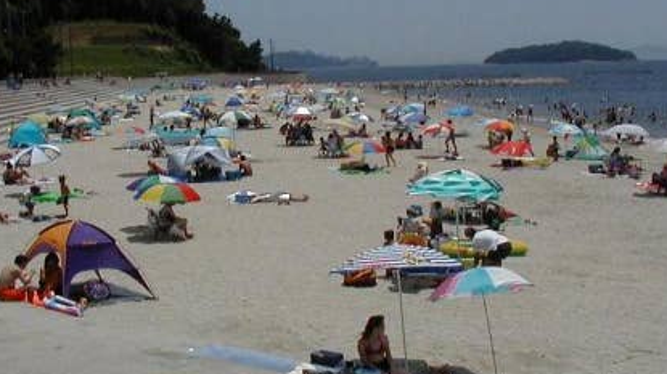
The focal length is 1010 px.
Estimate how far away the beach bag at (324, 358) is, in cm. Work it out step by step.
Endpoints: (309, 355), (344, 361)
True span ≈ 32.3 cm
Apparent span = √((344 - 309)² + (361 - 355)²) = 36 px
Depth = focal length × true span / apparent span = 1010 × 32.3 / 36 = 906.2 cm
